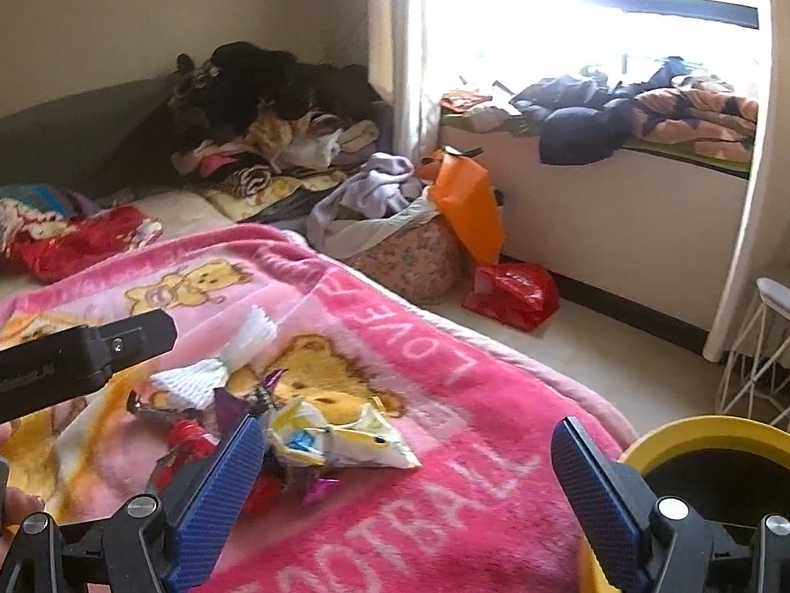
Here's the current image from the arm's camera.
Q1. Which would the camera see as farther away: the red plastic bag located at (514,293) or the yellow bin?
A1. the red plastic bag

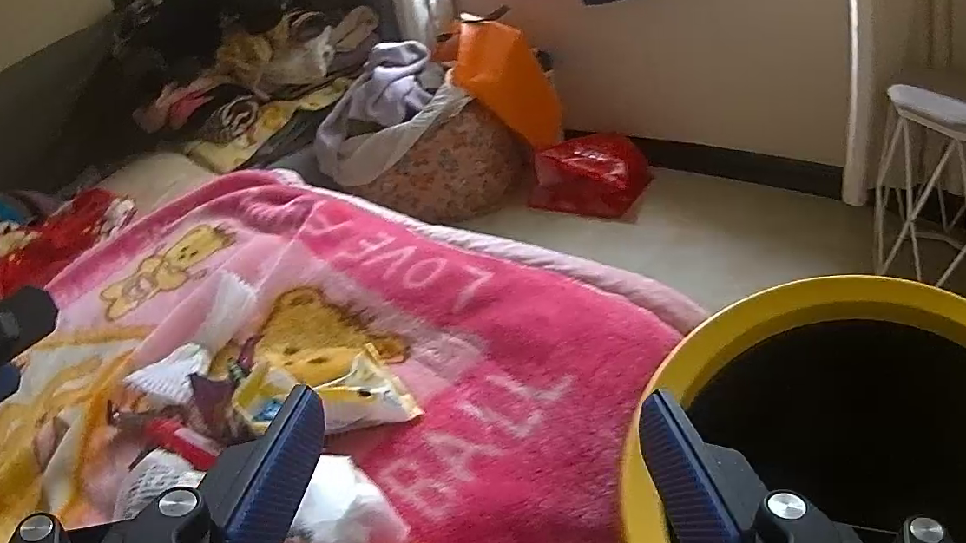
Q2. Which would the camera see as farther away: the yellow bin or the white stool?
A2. the white stool

